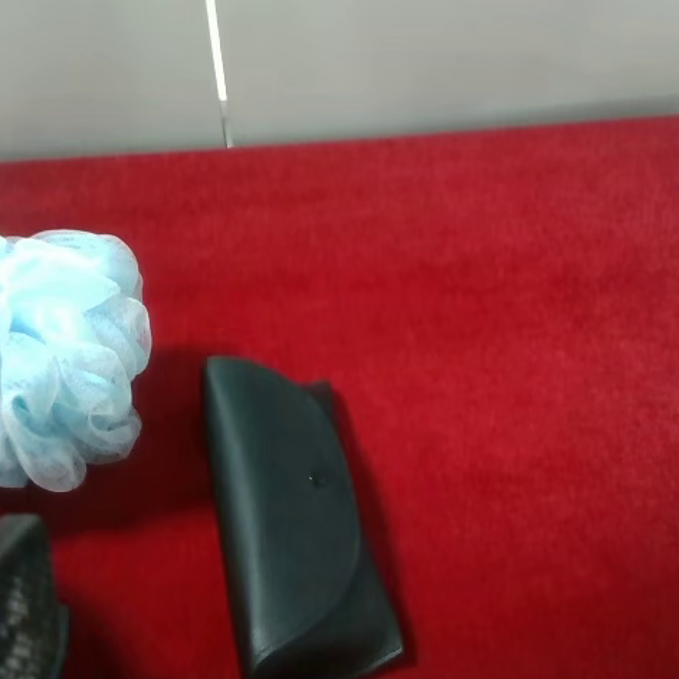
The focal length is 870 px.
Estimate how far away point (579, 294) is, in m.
0.55
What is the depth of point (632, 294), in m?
0.55
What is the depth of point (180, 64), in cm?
62.5
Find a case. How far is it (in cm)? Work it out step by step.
Location: (295, 518)
Endpoints: (220, 531), (357, 508)
Span in pixels = √((357 − 220)² + (531 − 508)²) = 139 px
Real span ≈ 6.3 cm
Distance = focal length × real span ÷ span in pixels = 870 × 6.3 ÷ 139 = 39.4 cm
